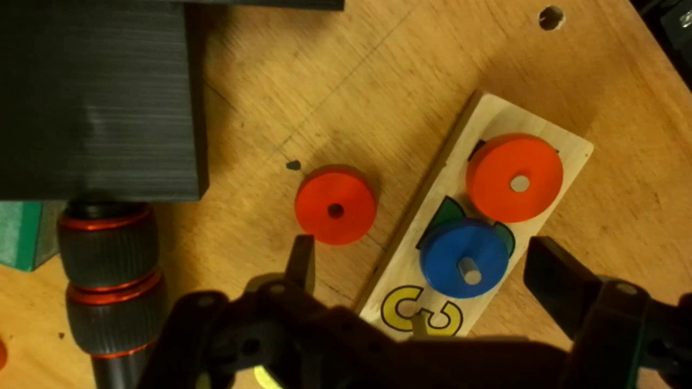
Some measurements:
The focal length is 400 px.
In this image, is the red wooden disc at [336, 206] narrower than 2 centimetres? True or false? false
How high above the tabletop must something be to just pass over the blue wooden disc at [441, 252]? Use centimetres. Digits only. 2.3
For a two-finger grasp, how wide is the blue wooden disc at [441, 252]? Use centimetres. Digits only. 3.5
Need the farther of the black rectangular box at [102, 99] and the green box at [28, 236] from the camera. green box
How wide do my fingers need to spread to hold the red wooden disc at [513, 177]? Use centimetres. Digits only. 3.7
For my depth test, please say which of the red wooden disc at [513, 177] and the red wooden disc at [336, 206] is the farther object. red wooden disc at [336, 206]
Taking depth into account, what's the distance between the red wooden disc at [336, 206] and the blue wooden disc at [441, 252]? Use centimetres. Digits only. 5.0
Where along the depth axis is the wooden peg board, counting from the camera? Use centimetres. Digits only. 18.7
